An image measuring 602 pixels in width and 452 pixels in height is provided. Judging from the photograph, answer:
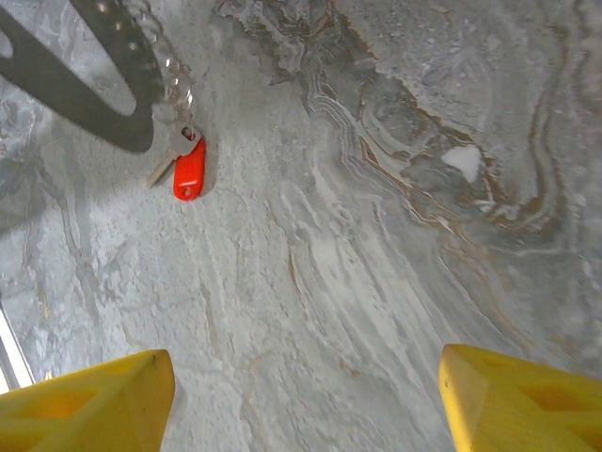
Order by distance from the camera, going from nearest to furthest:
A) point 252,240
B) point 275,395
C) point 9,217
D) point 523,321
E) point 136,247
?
point 523,321 < point 275,395 < point 252,240 < point 136,247 < point 9,217

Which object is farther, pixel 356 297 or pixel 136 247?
pixel 136 247

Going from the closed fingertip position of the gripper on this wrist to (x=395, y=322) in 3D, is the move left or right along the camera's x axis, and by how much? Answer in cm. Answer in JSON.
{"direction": "right", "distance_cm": 4.7}

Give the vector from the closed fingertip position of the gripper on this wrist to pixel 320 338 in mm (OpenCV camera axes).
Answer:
(9, 25, 104)

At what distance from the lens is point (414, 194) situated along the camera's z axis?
20.3 cm

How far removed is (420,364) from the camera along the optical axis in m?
0.180

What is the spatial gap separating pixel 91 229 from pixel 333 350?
0.630ft

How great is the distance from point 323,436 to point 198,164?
17.9 cm

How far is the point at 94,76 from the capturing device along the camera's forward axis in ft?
0.995

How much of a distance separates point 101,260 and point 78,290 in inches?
1.02

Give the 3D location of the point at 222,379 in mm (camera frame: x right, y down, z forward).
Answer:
(-45, 87, 206)

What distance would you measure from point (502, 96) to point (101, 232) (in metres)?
0.271

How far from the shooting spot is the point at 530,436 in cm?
5.9

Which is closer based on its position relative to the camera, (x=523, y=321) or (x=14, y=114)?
(x=523, y=321)

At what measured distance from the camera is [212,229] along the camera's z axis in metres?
0.234

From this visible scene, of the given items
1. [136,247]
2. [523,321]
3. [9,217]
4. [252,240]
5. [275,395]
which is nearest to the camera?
[523,321]

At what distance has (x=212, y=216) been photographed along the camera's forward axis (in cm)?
23.6

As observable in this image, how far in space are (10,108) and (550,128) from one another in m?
0.416

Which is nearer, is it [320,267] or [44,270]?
[320,267]

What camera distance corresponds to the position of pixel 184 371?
214mm

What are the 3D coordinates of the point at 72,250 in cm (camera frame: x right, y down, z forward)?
(-16.5, 1.8, 26.2)

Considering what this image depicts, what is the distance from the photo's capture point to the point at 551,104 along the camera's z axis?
194mm

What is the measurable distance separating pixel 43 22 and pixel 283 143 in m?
0.291

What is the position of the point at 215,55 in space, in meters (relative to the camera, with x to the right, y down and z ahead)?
(-0.064, -0.127, 0.271)

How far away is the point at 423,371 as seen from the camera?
17.9cm

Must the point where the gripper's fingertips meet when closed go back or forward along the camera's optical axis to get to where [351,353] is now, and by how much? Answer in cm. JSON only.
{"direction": "forward", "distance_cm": 9.7}

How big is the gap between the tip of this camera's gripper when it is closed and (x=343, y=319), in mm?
106
